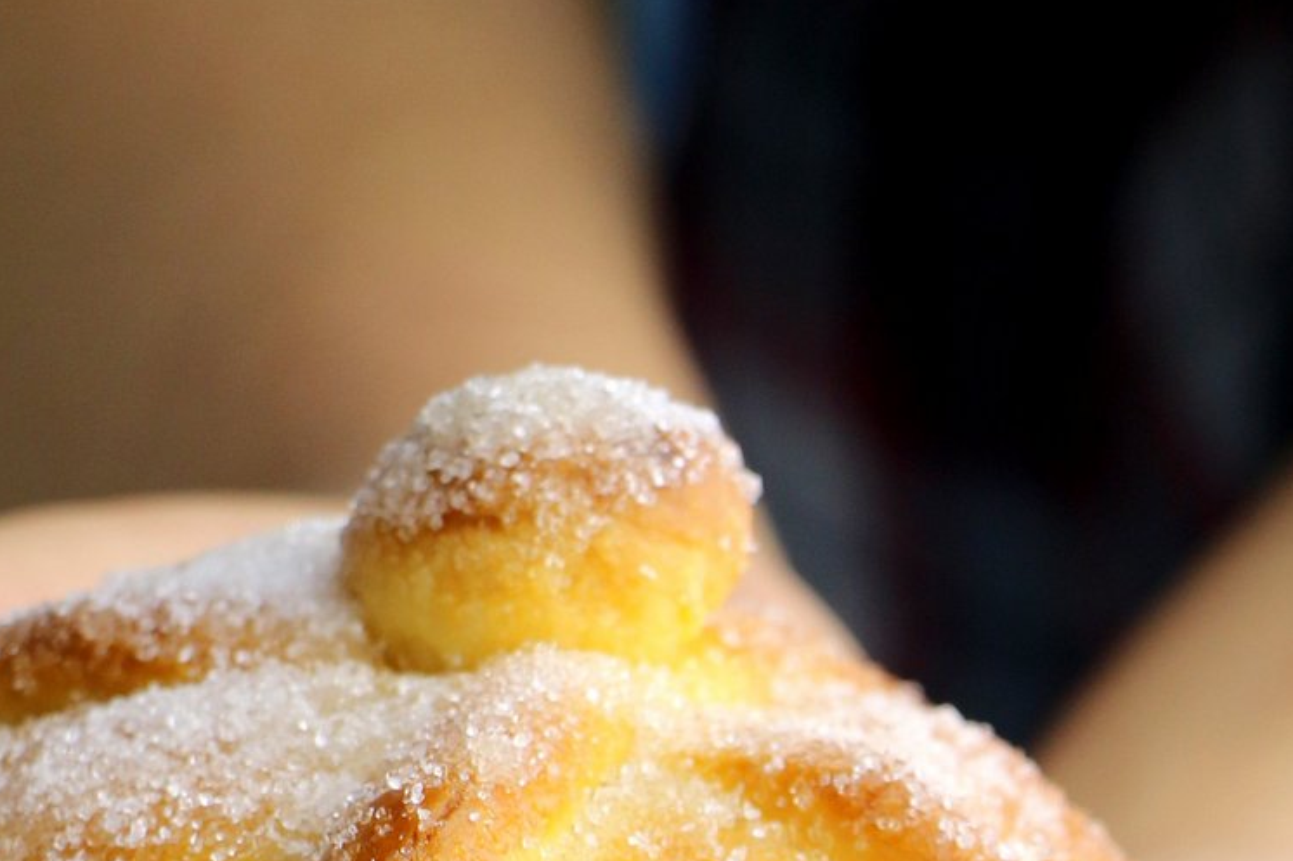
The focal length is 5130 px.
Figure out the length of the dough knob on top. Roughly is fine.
30 mm
